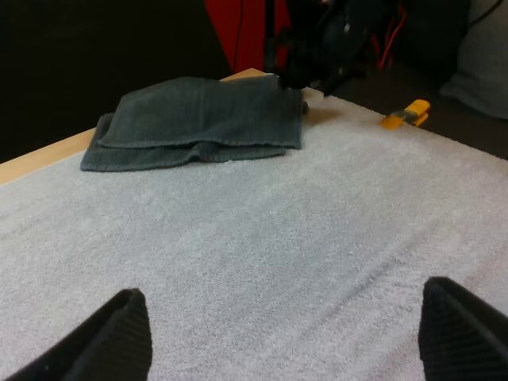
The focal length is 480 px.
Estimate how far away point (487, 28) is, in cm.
123.6
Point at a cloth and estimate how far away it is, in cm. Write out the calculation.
Pixel: (171, 123)
Edges: (96, 130), (302, 110)
Span in pixels = sqrt((302 - 96)**2 + (130 - 110)**2) = 207 px
Actual span ~ 30.9 cm
Distance = focal length * actual span / span in pixels = 480 * 30.9 / 207 = 71.7 cm
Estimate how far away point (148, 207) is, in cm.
58.5
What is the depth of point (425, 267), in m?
0.495
